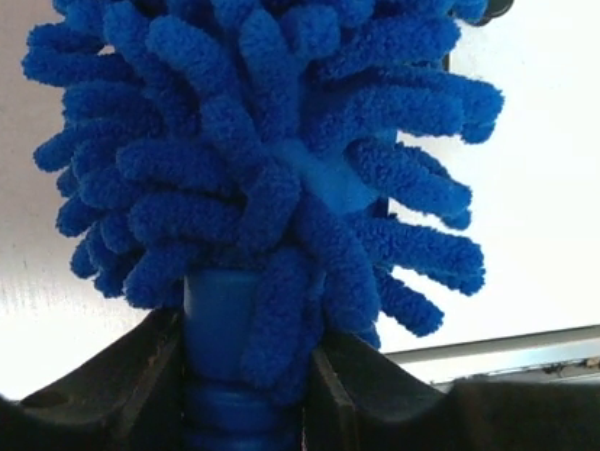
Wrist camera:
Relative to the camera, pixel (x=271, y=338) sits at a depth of 101 millimeters.
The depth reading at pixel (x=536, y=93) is 255 millimeters.
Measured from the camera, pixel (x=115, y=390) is 78 millimeters away.
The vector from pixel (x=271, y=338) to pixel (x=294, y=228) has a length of 20 millimeters.
